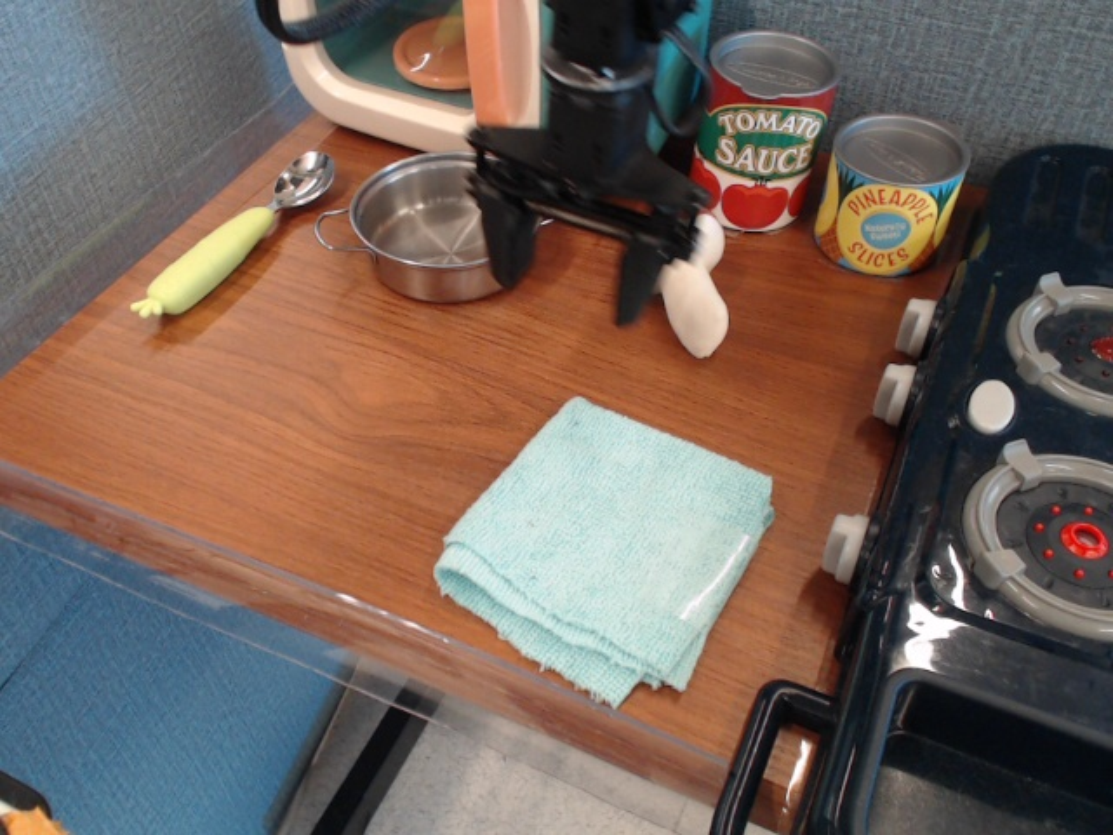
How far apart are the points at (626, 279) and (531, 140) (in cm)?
6.8
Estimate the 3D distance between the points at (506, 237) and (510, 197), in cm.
1.9
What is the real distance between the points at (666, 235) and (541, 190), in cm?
5.8
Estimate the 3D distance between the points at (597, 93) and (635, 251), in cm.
6.8
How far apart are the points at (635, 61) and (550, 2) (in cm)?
3.8
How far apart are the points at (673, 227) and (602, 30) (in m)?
0.086
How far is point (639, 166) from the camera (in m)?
0.415
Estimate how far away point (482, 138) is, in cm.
42.4
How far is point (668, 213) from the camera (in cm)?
41.4
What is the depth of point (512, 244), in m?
0.447
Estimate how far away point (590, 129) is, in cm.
38.9
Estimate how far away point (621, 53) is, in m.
0.367
